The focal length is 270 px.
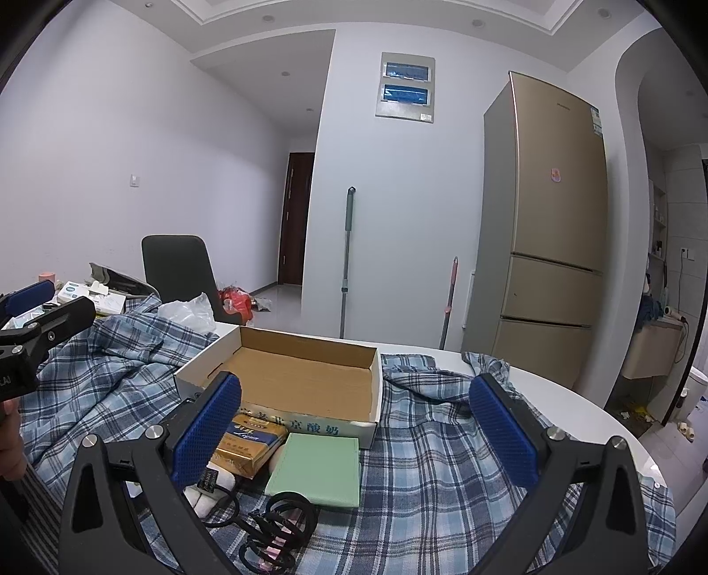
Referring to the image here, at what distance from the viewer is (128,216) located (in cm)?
133.7

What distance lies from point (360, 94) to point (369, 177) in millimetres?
541

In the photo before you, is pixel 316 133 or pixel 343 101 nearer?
pixel 343 101

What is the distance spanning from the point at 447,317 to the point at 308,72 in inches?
94.39

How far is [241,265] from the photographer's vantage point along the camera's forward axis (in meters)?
3.170

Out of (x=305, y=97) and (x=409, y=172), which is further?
(x=305, y=97)

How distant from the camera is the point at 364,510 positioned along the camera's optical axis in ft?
0.578

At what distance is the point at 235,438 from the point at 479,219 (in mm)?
1479

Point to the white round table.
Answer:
(589,416)

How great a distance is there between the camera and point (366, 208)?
4.621 ft

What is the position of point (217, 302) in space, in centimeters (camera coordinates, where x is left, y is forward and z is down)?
(58.2, 107.6, 3.1)

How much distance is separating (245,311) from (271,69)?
2.313 metres

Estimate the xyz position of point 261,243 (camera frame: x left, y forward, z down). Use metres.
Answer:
(1.267, 3.606, -0.719)

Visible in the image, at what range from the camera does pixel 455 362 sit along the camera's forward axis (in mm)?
500

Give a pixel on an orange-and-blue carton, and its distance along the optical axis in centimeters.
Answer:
(250, 442), 19.9 centimeters

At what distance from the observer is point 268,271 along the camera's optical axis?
3924mm

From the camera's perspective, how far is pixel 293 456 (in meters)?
0.205

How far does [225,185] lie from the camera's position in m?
2.508

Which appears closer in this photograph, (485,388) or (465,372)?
(485,388)
